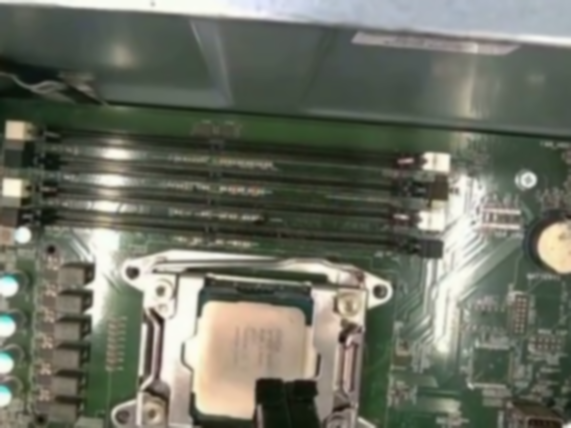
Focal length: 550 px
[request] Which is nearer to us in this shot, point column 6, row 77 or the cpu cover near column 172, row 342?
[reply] point column 6, row 77
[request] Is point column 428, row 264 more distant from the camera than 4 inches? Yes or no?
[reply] Yes.
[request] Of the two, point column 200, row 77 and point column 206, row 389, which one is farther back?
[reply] point column 206, row 389
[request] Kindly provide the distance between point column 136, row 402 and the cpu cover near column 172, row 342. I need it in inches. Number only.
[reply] 1.1
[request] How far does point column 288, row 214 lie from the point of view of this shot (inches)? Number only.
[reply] 8.2
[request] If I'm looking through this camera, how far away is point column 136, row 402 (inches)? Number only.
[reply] 8.1
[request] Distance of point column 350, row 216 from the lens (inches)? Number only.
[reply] 8.3
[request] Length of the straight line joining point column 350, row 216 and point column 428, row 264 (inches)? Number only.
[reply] 1.4
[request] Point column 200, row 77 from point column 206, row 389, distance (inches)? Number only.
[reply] 4.5
